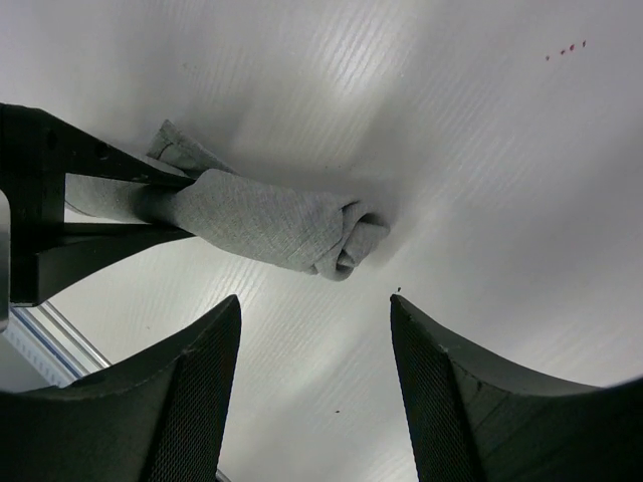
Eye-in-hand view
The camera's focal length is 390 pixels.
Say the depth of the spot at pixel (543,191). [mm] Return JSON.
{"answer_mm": 173}
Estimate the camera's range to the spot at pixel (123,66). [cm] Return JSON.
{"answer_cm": 25.7}
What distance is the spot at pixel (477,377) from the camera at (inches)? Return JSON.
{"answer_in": 2.8}
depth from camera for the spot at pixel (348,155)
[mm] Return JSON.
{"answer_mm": 208}
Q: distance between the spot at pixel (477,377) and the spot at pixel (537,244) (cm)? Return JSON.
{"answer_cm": 13.4}
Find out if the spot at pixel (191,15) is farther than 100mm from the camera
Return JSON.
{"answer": true}
